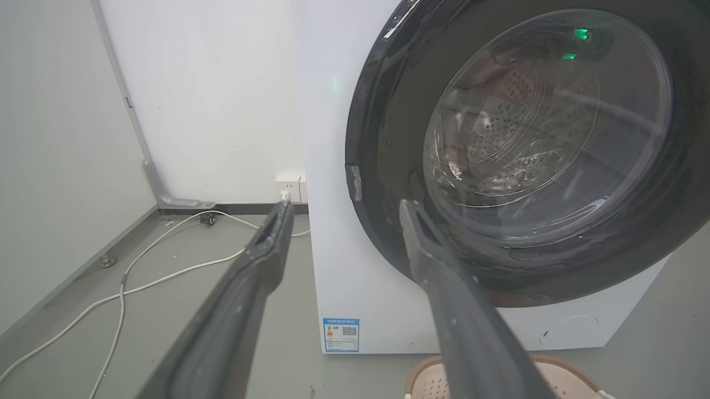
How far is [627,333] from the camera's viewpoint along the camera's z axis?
0.586 metres

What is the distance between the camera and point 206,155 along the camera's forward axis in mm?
1024

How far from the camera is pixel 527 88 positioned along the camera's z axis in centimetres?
35.1

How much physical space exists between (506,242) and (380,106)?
28.8 centimetres

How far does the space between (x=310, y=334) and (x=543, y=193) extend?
576mm

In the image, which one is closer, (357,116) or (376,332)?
(357,116)

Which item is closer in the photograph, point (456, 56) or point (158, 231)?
point (456, 56)

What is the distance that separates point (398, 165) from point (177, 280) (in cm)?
84.8

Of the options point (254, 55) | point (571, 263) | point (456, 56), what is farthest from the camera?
point (254, 55)

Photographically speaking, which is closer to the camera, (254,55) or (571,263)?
(571,263)

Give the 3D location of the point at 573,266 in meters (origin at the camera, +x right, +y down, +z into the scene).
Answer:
(0.320, 0.113, 0.389)

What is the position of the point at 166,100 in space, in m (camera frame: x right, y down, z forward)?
(-0.651, -0.311, 0.917)

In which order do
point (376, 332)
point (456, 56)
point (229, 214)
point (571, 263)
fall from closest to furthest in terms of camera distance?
point (456, 56), point (571, 263), point (376, 332), point (229, 214)

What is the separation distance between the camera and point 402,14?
0.819 ft

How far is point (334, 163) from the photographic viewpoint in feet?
1.136

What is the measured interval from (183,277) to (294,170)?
1.696 ft

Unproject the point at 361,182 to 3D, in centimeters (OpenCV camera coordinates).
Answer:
(0.7, -1.0, 32.6)

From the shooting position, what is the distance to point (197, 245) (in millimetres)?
983

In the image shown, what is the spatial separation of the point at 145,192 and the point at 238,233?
0.382m

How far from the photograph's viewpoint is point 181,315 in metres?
0.714

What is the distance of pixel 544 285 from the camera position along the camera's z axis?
402 mm

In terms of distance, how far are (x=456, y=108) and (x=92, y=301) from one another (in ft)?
3.530

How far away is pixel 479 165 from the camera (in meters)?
0.404
